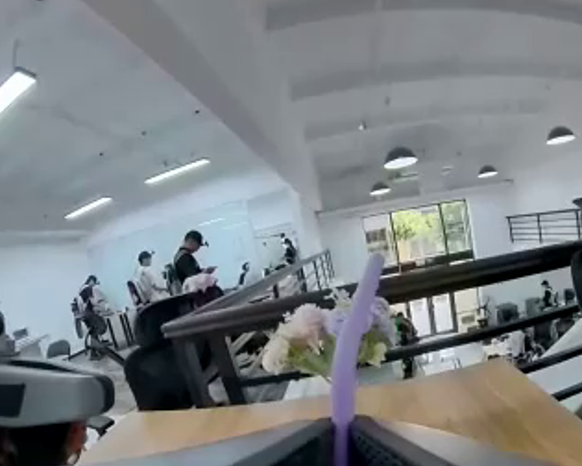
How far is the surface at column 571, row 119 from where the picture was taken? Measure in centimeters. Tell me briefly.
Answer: The depth of the surface at column 571, row 119 is 408.9 centimeters.
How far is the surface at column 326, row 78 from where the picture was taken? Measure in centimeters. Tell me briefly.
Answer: The depth of the surface at column 326, row 78 is 435.2 centimeters.
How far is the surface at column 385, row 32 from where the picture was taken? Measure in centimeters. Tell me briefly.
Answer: The depth of the surface at column 385, row 32 is 330.0 centimeters.
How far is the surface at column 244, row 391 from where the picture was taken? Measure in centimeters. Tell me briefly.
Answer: The depth of the surface at column 244, row 391 is 87.2 centimeters.
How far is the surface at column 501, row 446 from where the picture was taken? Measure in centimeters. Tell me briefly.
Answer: The depth of the surface at column 501, row 446 is 30.5 centimeters.
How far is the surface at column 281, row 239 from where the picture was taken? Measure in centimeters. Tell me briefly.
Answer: The depth of the surface at column 281, row 239 is 589.9 centimeters.
